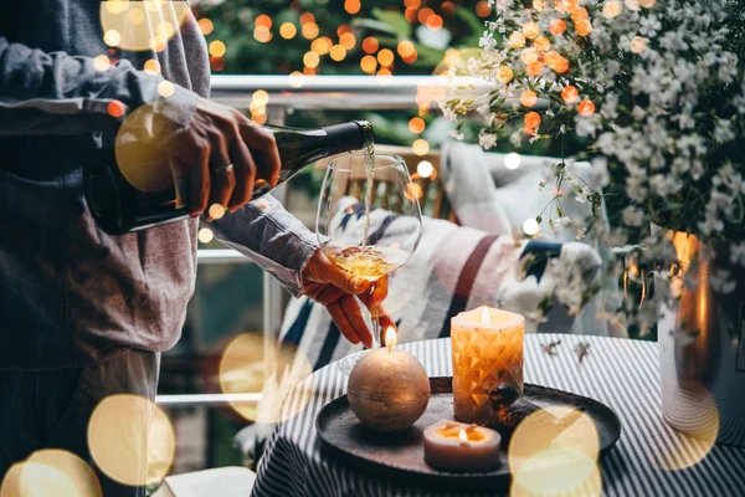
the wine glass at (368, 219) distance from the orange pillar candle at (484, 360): 0.6 feet
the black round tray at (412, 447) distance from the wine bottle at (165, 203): 1.1 feet
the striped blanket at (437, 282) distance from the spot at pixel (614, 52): 3.2 feet
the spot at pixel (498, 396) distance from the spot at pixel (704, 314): 0.7 feet
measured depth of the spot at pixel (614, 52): 4.0 feet
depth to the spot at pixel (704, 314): 4.0 feet
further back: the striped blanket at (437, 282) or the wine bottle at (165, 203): the striped blanket
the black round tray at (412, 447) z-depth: 4.0 feet
